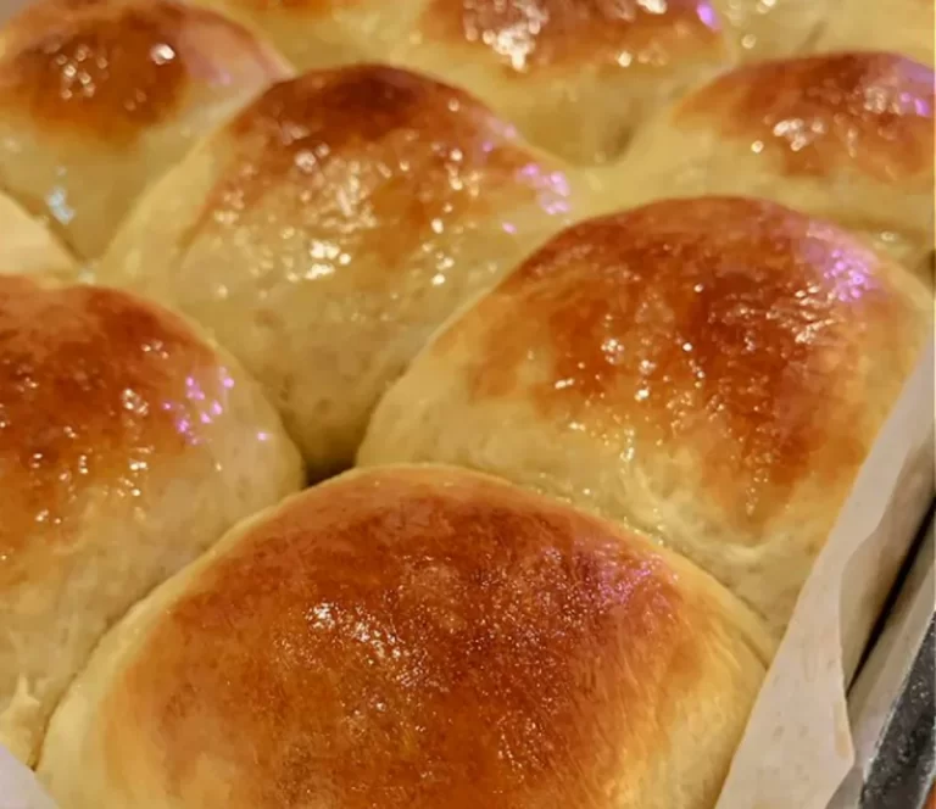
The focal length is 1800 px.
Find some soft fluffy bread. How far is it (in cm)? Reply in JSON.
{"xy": [341, 236], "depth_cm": 25.0}
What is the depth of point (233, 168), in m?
0.26
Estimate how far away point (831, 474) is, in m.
0.21
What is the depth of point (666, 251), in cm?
23.1
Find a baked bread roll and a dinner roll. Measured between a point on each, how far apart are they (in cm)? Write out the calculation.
Baked bread roll: at (677, 383), depth ≈ 21.9 cm
Dinner roll: at (417, 663), depth ≈ 18.9 cm
Offset across the image ≈ 4.3 cm
Depth offset = 21.9 − 18.9 = 3.0 cm
Total distance = √(offset across the image² + depth offset²) = √(4.3² + 3.0²) = 5.2 cm
